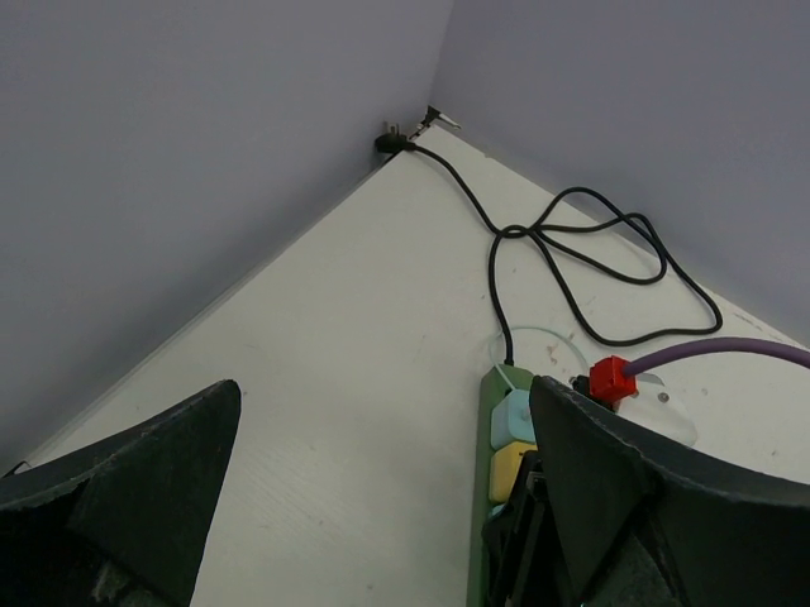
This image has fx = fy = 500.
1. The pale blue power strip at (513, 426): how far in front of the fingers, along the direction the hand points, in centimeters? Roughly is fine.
11 cm
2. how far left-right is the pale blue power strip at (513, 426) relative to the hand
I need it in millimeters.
89 mm right
